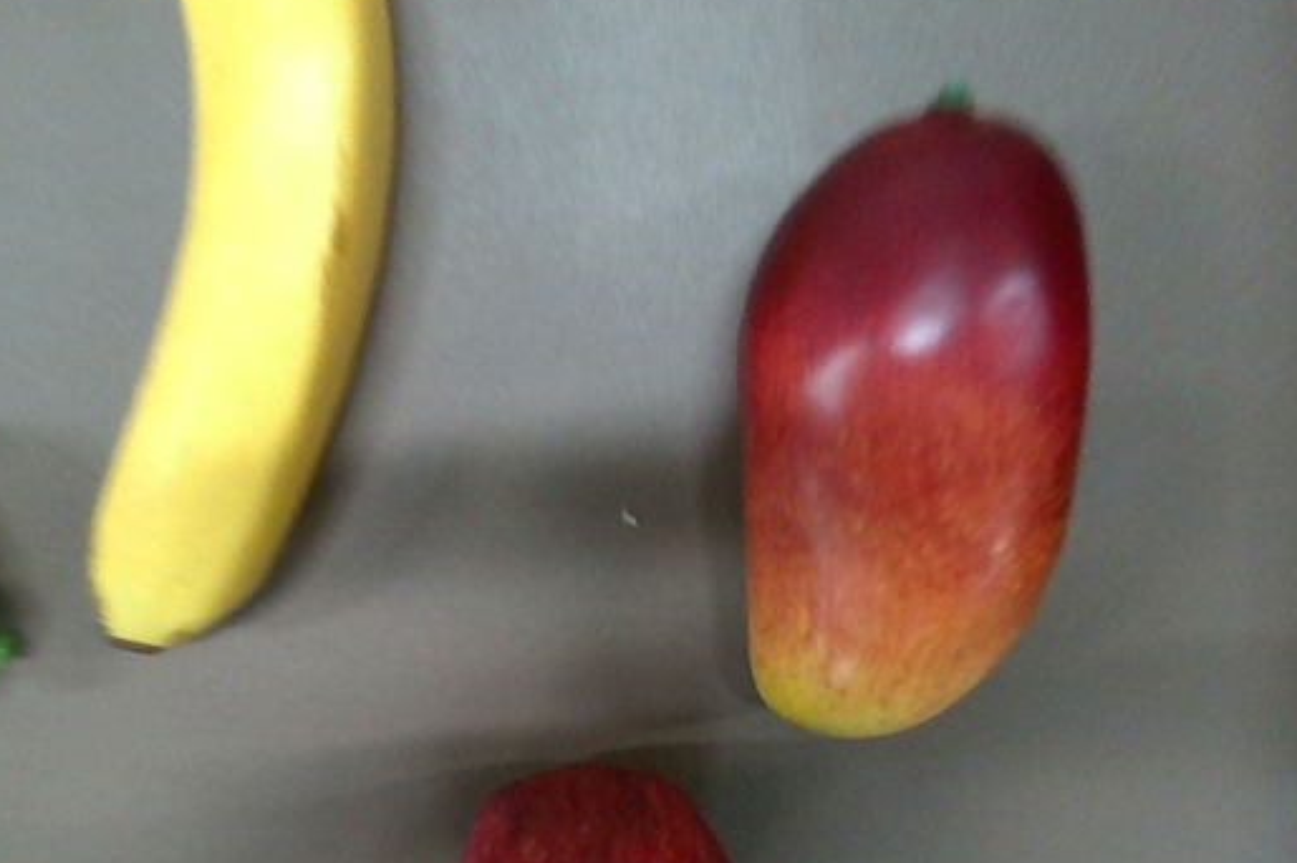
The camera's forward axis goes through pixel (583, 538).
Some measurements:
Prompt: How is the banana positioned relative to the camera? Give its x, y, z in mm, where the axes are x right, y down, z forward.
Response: -59, -48, 179

